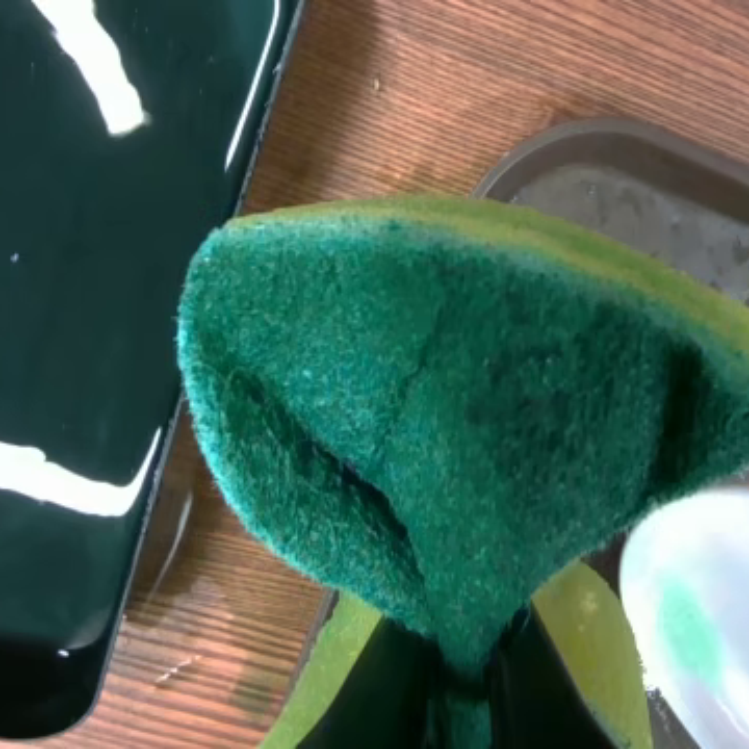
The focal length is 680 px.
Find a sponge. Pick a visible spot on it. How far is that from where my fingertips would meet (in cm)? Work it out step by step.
Where the fingertips would meet: pixel (458, 615), depth ~ 9.5 cm
Sponge: pixel (465, 396), depth ~ 6.7 cm
Forward = object depth - fingertip depth = 6.7 - 9.5 = -2.8 cm
Right of the fingertips ~ 0.1 cm
Down from the fingertips ~ -3.2 cm
Total distance = sqrt(forward**2 + right**2 + down**2) = sqrt((-2.8)**2 + 0.1**2 + (-3.2)**2) = 4.3 cm
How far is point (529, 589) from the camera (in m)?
0.073
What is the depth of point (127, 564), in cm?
24.4
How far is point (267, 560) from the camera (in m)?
0.259
